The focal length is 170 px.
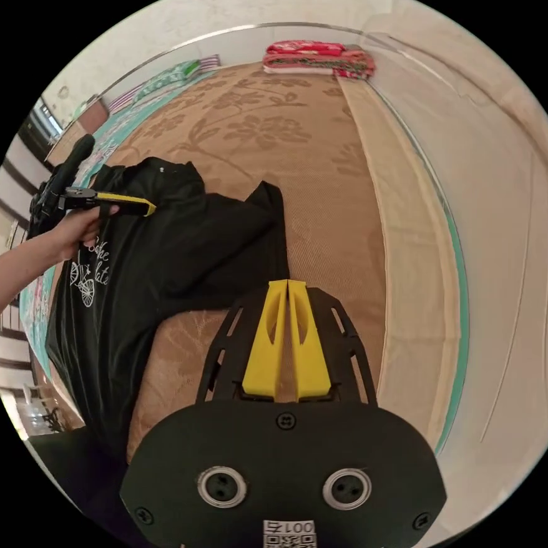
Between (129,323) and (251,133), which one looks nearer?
(129,323)

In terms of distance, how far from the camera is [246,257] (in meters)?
0.21

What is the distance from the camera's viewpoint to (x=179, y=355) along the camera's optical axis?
18.8 centimetres

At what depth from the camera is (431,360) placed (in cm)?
14.9

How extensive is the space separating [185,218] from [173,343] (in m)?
0.17

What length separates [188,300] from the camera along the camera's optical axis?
0.20 m

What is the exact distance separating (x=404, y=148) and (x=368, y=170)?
0.503ft

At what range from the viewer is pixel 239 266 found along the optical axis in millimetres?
208

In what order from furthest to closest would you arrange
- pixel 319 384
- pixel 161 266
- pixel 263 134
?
pixel 263 134 → pixel 161 266 → pixel 319 384

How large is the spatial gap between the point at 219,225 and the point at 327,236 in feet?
0.46

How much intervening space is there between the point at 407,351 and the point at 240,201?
0.29 meters

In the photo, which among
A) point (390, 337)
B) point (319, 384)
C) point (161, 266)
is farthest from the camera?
point (161, 266)

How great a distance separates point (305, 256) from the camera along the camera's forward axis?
0.20m

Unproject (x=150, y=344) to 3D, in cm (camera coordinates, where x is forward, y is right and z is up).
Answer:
(19.6, -17.4, -9.5)

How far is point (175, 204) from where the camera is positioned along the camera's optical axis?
0.25 meters

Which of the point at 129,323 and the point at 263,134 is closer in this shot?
the point at 129,323

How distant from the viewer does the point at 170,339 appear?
0.20 metres

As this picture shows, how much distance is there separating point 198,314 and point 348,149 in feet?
1.19

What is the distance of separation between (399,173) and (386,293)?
0.23 meters

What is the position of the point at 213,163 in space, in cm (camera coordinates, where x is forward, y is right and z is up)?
(27.6, -11.3, 20.3)

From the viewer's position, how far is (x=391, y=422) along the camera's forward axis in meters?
0.04

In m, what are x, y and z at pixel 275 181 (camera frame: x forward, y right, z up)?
(0.245, 0.001, 0.139)
